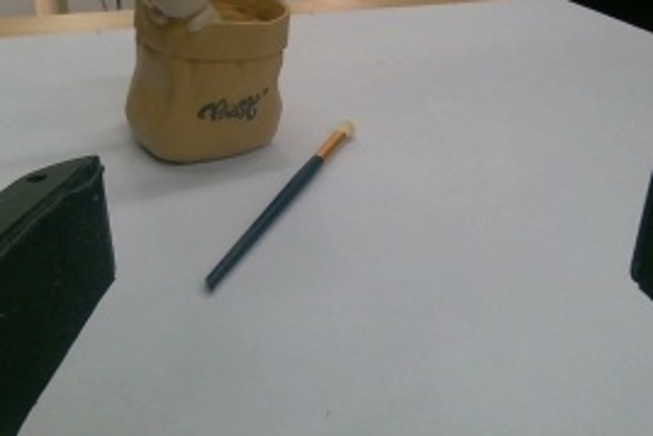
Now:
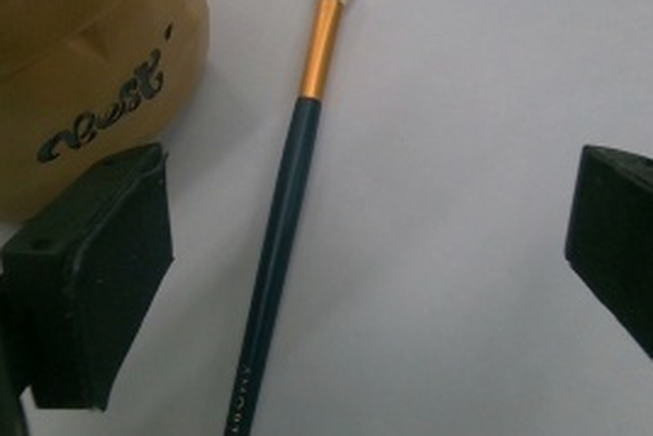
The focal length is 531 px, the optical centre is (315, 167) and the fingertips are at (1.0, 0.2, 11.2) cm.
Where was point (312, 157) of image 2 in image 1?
[309, 181]
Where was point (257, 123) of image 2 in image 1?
[288, 165]
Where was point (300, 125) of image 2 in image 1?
[310, 162]
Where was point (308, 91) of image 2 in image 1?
[319, 153]
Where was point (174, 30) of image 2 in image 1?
[267, 93]
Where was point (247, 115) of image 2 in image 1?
[284, 162]
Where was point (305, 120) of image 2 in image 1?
[312, 165]
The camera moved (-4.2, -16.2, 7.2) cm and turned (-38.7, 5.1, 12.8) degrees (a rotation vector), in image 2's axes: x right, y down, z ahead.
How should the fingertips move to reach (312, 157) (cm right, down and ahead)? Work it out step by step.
Match in image 1: (309, 181)
Lens distortion: small
With the camera's turn undone = (309, 181) rotated by (38.7, -5.1, -12.8) degrees = (208, -225)
Disparity in y = -225 − 157 = -382 px
Pixels from centre = -225 − 167 = -392 px
Depth = (focal length × move down − pixels from centre × move ahead) / disparity = (531 × (-16.2) − (-392) × 7.2) / (-382) = (-8602.2 − (-2822.4)) / (-382) = -5779.8 / (-382) = 15.1 cm
Right of the camera = (x − centre x) × depth / focal length = (312 − 315) × 15.1 / 531 = -0.1 cm
Down from the camera = (y − centre y) × depth / focal length = (157 − 167) × 15.1 / 531 = -0.3 cm
Offset = (right, down, depth) − fingertips = (-0.1, -0.3, 15.1) − (1.0, 0.2, 11.2) = (-1.1, -0.5, 3.9) cm
Between the fingers? no
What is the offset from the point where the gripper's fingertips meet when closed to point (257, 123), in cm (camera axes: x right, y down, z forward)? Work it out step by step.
Match in image 1: (288, 165)
Lens distortion: small
With the camera's turn undone = (288, 165) rotated by (38.7, -5.1, -12.8) degrees = (175, -245)
Disparity in y = -245 − 123 = -368 px
Pixels from centre = -245 − 167 = -412 px
Depth = (focal length × move down − pixels from centre × move ahead) / disparity = (531 × (-16.2) − (-412) × 7.2) / (-368) = (-8602.2 − (-2966.4)) / (-368) = -5635.8 / (-368) = 15.3 cm
Right of the camera = (x − centre x) × depth / focal length = (257 − 315) × 15.3 / 531 = -1.7 cm
Down from the camera = (y − centre y) × depth / focal length = (123 − 167) × 15.3 / 531 = -1.3 cm
Offset = (right, down, depth) − fingertips = (-1.7, -1.3, 15.3) − (1.0, 0.2, 11.2) = (-2.7, -1.5, 4.1) cm
Between the fingers? no
